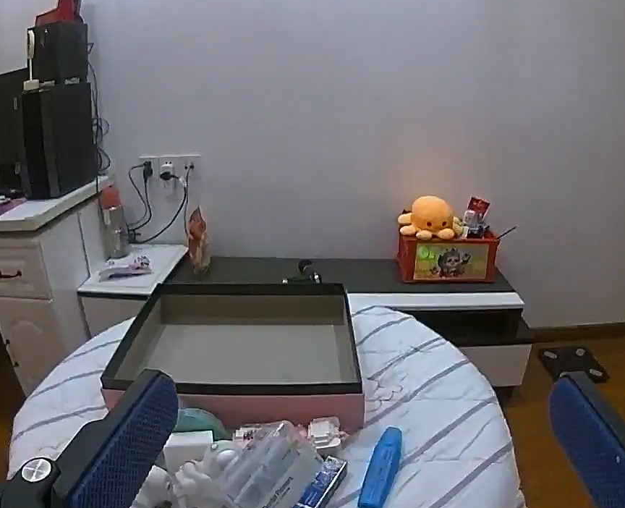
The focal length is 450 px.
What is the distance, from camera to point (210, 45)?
4.658ft

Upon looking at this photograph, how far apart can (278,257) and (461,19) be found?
109.8 centimetres

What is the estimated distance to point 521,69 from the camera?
1392 mm

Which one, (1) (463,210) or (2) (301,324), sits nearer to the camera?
(2) (301,324)

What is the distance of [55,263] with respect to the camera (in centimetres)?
123.3

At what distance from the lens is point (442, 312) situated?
4.353 feet

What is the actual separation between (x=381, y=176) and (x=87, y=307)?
1124 millimetres

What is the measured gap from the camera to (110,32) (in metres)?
1.399

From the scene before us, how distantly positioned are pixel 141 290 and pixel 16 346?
52.9 cm

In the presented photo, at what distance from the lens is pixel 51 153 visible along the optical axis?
125.0 cm

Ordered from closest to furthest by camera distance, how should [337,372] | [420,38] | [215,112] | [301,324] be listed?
[337,372] → [301,324] → [420,38] → [215,112]

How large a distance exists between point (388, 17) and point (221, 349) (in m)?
1.276

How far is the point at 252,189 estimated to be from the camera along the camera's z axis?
5.247ft

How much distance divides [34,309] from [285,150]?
3.320 feet

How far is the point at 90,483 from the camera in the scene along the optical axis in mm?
69

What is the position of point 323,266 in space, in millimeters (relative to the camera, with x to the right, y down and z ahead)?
(40, 45, 1601)

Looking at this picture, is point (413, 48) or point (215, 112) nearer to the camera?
point (413, 48)

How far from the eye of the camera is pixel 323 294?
64.2 centimetres

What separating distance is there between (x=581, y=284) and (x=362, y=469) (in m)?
1.707

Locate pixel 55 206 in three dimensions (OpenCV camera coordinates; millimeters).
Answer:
(-804, -142, 1219)

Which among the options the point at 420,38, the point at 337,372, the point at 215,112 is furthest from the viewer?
the point at 215,112

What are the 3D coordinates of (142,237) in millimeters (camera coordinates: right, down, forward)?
(-672, -62, 1677)
